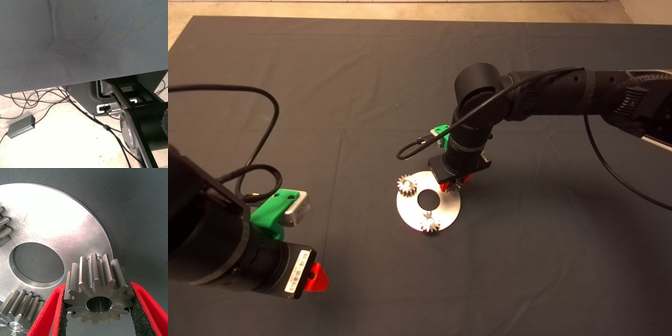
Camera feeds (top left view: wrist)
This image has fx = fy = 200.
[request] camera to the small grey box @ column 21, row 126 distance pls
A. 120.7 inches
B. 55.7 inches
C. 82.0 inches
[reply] B
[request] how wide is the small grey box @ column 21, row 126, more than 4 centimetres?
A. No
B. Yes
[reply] B
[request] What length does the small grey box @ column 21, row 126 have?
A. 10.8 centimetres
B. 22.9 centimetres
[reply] B
